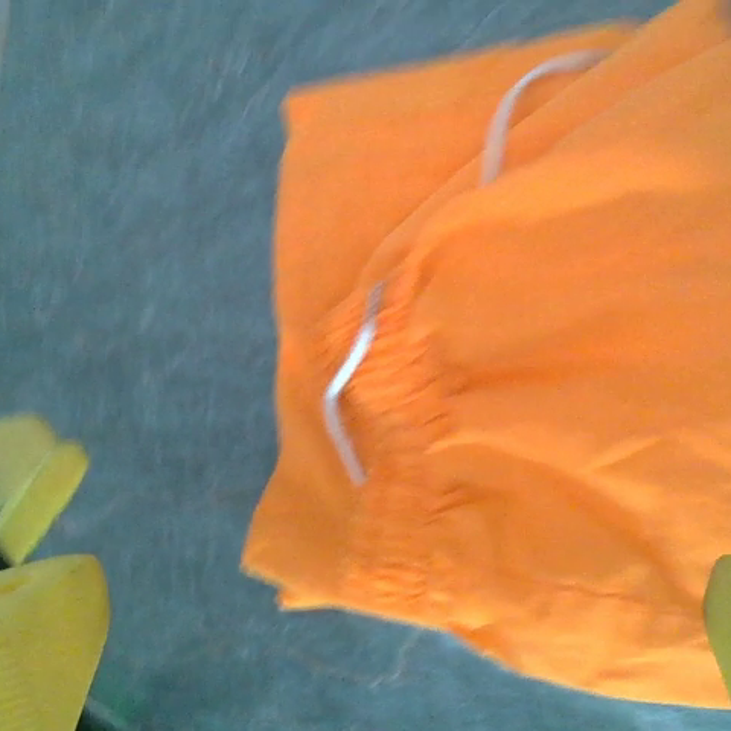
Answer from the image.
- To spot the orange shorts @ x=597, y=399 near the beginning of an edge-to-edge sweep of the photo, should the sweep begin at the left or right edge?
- Right
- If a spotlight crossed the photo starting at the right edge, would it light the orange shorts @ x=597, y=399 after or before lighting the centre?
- Before
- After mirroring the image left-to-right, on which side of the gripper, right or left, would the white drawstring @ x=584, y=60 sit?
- Left
